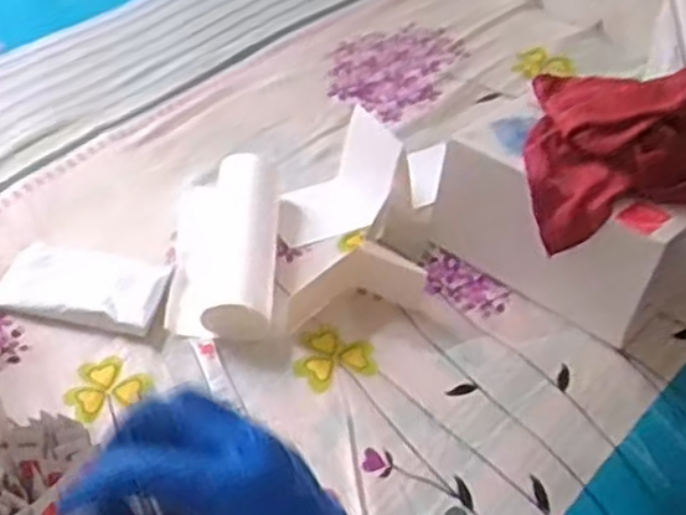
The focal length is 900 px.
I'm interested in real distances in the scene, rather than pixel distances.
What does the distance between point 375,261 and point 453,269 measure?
0.225 ft

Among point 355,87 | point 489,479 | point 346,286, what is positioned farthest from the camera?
point 355,87

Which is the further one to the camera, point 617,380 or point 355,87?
point 355,87

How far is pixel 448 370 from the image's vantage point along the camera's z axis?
2.211ft

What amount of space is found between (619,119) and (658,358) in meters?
0.18

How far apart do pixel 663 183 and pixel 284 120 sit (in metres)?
0.38

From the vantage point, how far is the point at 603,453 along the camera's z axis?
0.63 metres

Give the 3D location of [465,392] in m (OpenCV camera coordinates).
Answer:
(0.089, 0.100, 0.659)

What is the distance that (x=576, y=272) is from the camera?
69.9 cm

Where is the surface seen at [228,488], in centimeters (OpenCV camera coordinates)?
(-4.0, 8.0, 30.5)

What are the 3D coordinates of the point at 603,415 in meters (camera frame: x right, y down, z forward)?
(0.185, 0.114, 0.651)

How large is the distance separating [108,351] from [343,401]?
181 millimetres

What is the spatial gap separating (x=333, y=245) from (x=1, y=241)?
0.28 meters

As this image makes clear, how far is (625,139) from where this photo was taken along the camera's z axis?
0.68 metres

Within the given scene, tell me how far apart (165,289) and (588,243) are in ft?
1.05

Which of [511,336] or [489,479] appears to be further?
[511,336]

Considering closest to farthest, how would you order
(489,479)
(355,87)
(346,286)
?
(489,479)
(346,286)
(355,87)

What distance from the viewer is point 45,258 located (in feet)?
2.41

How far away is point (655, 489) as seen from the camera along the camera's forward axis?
623 millimetres

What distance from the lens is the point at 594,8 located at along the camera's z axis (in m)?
1.08

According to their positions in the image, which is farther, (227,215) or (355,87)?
(355,87)

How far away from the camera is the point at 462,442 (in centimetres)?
62.8

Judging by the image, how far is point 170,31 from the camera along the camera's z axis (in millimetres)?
1040
